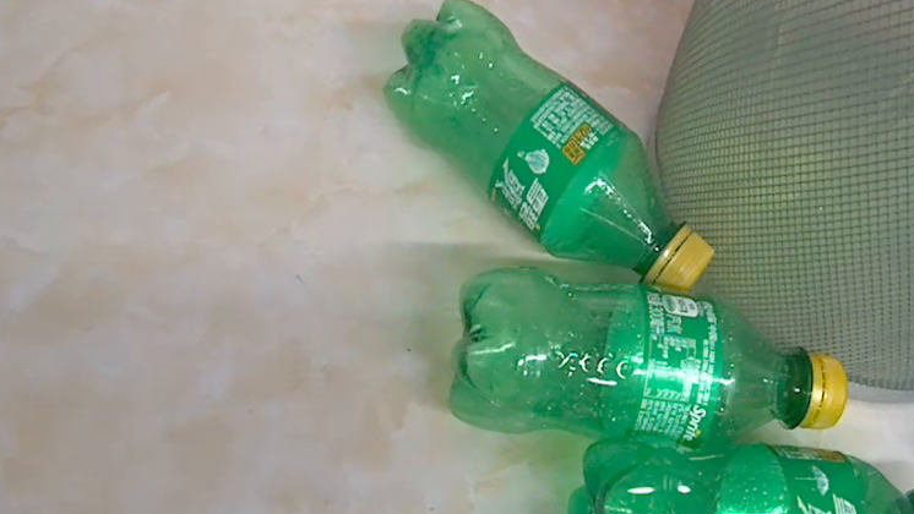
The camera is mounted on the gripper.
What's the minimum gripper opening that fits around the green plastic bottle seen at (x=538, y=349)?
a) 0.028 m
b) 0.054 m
b

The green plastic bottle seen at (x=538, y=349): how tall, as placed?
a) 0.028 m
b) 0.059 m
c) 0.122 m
b

